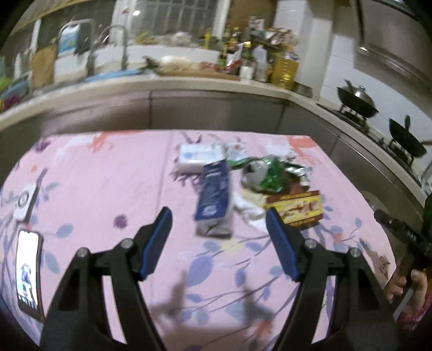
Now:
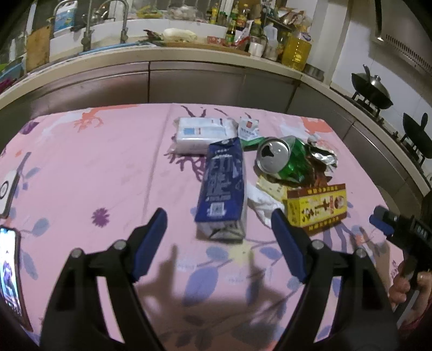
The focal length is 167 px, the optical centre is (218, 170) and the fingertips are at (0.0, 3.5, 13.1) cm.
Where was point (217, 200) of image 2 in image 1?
[209, 204]
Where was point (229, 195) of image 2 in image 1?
[218, 200]
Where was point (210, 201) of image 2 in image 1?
[205, 205]
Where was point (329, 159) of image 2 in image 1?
[301, 171]
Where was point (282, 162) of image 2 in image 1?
[261, 177]
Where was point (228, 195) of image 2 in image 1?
[217, 200]
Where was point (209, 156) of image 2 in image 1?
[204, 174]
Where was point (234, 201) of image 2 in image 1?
[221, 204]
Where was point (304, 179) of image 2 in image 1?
[282, 189]
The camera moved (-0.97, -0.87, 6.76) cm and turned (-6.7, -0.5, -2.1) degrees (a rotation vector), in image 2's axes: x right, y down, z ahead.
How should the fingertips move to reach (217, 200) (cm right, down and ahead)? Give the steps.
Match in image 1: (209, 204)
Lens distortion: small
Without the rotation = (209, 204) rotated by (6.7, 0.5, 2.1) degrees = (210, 184)
Shift in y = 184 - 200 = -16 px
Pixels from centre = 184 - 170 = 14 px
Depth = (focal length * move down - pixels from centre * move ahead) / shift = (167 * (-0.87) - 14 * 6.76) / (-16) = (-145.29 - 94.64) / (-16) = -239.93 / (-16) = 15.0 cm
Right of the camera = (x - centre x) * depth / focal length = (217 - 218) * 15.0 / 167 = -0.1 cm
Down from the camera = (y - centre y) * depth / focal length = (200 - 170) * 15.0 / 167 = 2.7 cm
From the fingertips = (right, down, depth) - fingertips = (-0.1, 2.7, 15.0) - (0.0, 3.5, 13.1) = (-0.1, -0.8, 1.9) cm
Between the fingers? no
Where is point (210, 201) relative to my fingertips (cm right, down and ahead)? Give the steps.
Match in image 1: (205, 205)
Lens distortion: small
Without the rotation = (205, 205) rotated by (6.7, 0.5, 2.1) degrees = (206, 185)
Shift in y = 185 - 201 = -16 px
Pixels from centre = 185 - 170 = 15 px
Depth = (focal length * move down - pixels from centre * move ahead) / shift = (167 * (-0.87) - 15 * 6.76) / (-16) = (-145.29 - 101.4) / (-16) = -246.69 / (-16) = 15.4 cm
Right of the camera = (x - centre x) * depth / focal length = (210 - 218) * 15.4 / 167 = -0.7 cm
Down from the camera = (y - centre y) * depth / focal length = (201 - 170) * 15.4 / 167 = 2.9 cm
From the fingertips = (right, down, depth) - fingertips = (-0.7, 2.9, 15.4) - (0.0, 3.5, 13.1) = (-0.7, -0.6, 2.3) cm
Between the fingers? no
